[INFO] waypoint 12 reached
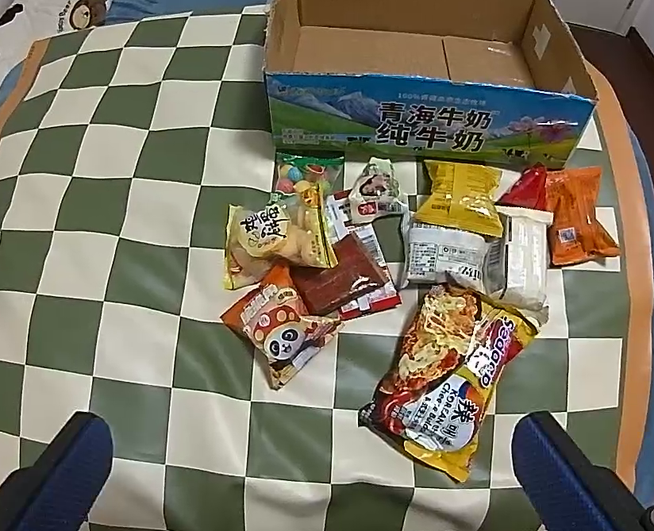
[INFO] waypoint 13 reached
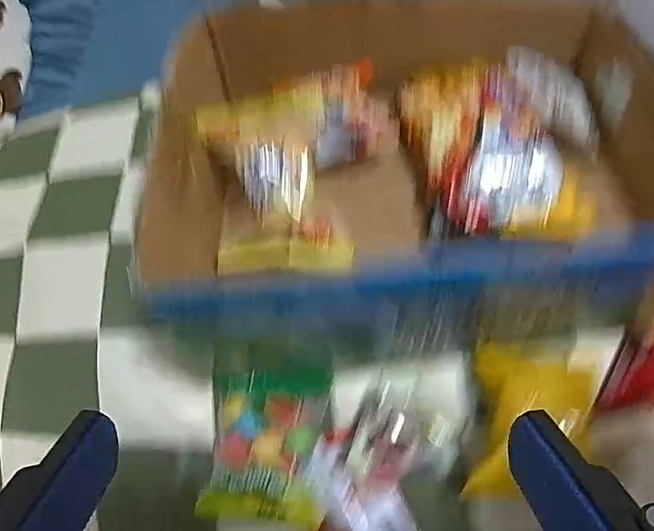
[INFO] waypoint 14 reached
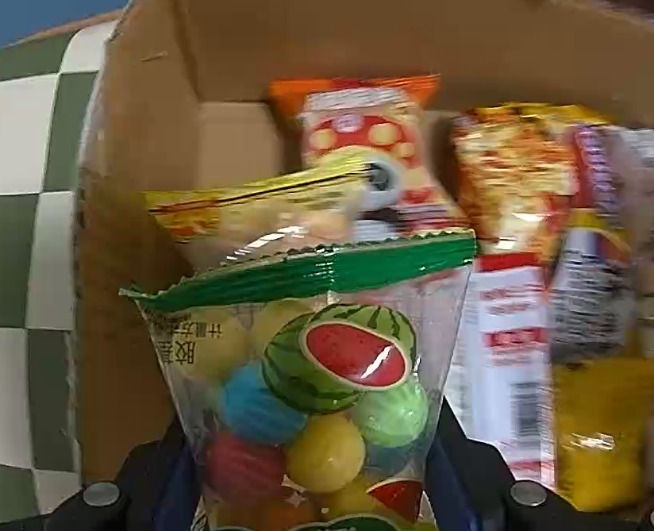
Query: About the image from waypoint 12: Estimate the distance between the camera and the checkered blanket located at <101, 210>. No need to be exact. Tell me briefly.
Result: It's roughly 460 millimetres from the lens.
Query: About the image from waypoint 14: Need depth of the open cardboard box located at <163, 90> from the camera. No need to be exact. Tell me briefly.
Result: Looks like 197 millimetres.
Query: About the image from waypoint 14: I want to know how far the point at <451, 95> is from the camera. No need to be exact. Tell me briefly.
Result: Around 250 millimetres.
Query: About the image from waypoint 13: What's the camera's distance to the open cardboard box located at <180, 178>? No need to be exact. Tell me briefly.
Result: Its depth is about 270 millimetres.
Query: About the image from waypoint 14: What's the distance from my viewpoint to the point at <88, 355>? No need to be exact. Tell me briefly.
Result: The camera is 132 millimetres from the point at <88, 355>.
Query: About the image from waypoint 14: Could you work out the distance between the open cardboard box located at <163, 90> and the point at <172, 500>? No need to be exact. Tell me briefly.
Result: The distance is about 173 millimetres.
